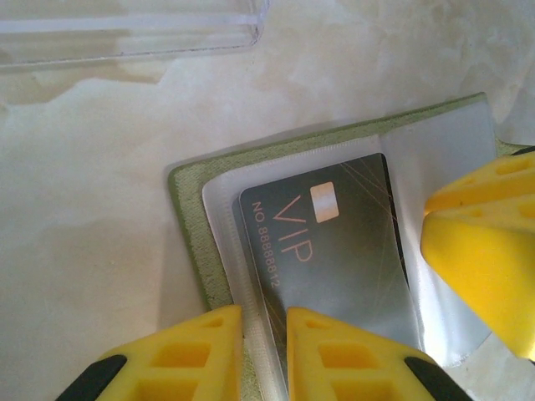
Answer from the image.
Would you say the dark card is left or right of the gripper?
right
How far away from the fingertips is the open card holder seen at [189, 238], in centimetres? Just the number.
3.2
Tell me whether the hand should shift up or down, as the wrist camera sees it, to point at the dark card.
up
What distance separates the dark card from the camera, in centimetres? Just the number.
10.5
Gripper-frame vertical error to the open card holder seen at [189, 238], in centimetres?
2.3 up
